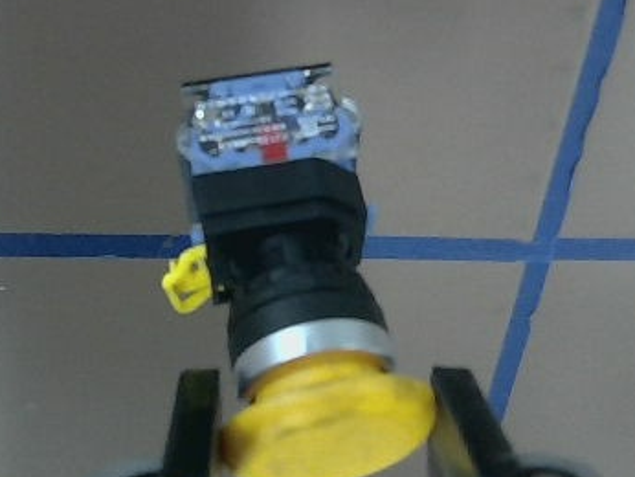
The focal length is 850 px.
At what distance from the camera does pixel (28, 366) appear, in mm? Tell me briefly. 304 mm, roughly.
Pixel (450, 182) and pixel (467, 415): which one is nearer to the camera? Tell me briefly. Going with pixel (467, 415).
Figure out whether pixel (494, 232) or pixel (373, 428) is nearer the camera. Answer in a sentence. Pretty sure it's pixel (373, 428).
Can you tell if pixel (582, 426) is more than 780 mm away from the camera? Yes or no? No.
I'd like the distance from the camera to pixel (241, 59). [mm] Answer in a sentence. I'd estimate 256 mm.
